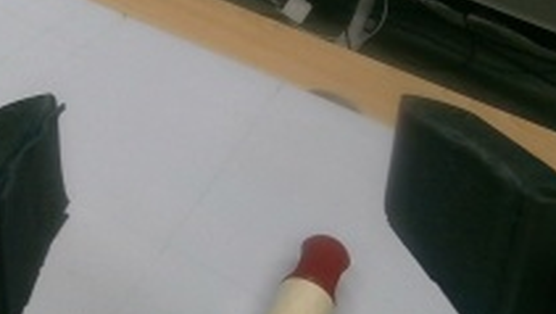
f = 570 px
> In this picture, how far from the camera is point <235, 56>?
About 40.9 cm.
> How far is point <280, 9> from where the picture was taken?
About 176.5 cm.
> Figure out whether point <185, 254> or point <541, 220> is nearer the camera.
Point <541, 220>.
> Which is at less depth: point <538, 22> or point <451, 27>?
Point <538, 22>.
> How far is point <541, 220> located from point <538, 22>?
About 164.1 cm.
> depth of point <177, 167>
About 29.6 cm.
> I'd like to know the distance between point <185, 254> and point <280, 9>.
About 158.6 cm.
